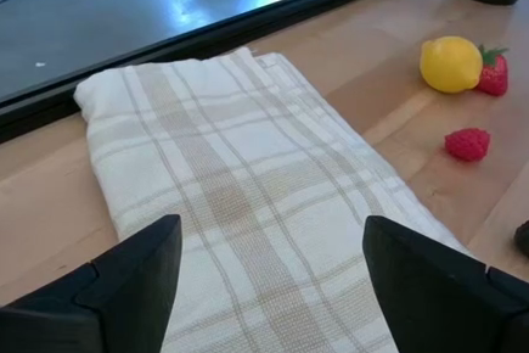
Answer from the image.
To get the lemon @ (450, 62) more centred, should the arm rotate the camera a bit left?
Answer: no
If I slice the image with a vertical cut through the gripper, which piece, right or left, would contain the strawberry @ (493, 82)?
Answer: right
